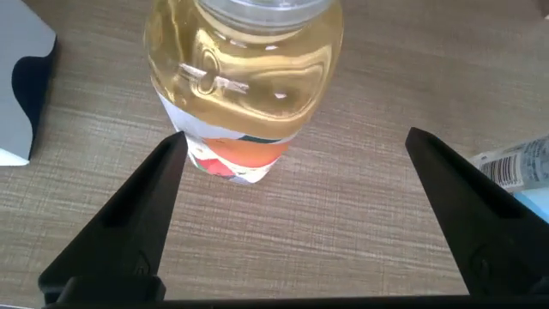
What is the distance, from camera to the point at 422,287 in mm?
201

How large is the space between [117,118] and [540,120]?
374mm

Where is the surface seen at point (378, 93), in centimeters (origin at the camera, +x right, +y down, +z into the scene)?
(9.1, -5.2, 24.2)

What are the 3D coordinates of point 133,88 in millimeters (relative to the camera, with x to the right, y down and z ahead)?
(-108, -49, 214)

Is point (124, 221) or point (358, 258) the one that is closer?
point (124, 221)

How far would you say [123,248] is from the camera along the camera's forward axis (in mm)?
69

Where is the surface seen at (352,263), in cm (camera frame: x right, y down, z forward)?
(5.6, 7.8, 19.7)

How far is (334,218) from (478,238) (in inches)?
5.05

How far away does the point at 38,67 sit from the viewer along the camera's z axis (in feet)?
0.660

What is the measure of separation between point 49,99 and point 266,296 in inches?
8.36

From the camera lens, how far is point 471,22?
0.278 m

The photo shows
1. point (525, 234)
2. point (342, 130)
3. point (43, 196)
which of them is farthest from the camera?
point (342, 130)

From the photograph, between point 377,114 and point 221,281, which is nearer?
point 221,281

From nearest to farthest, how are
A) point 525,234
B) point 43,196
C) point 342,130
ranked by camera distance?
point 525,234
point 43,196
point 342,130

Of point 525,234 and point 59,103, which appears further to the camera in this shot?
point 59,103

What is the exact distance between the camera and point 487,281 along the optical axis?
0.254ft

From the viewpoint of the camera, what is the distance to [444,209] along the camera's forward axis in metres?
0.097

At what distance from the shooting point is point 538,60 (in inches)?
11.08

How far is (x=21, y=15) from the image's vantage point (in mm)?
193

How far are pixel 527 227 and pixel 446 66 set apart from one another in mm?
231

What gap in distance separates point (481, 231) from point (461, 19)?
11.12 inches

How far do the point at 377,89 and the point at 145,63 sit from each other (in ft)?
0.640

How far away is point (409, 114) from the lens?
240 millimetres
